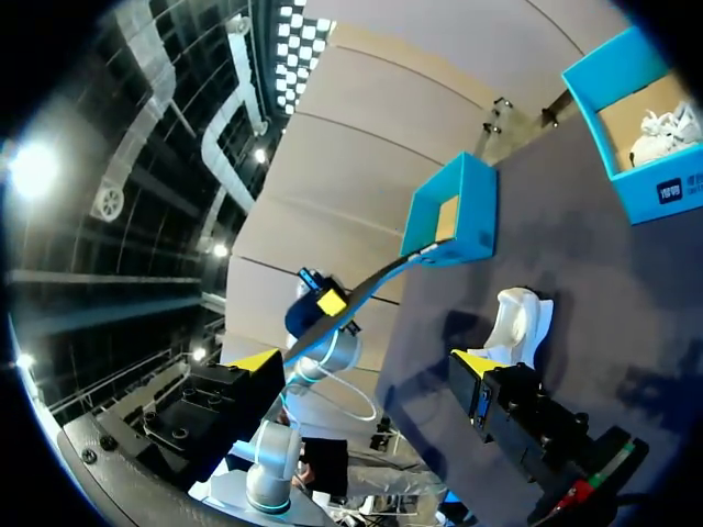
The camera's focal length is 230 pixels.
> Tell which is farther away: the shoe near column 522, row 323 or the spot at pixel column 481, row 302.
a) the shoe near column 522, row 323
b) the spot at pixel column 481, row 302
b
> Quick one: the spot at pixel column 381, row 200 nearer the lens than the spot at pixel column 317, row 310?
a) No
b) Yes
a
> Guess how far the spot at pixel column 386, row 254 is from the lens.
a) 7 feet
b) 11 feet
a
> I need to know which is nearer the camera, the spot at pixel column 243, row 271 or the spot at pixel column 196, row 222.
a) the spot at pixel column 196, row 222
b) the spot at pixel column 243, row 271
b
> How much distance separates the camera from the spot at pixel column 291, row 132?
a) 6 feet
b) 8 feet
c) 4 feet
a
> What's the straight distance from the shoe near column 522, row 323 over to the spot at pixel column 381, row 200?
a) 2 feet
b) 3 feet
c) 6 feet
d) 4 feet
c
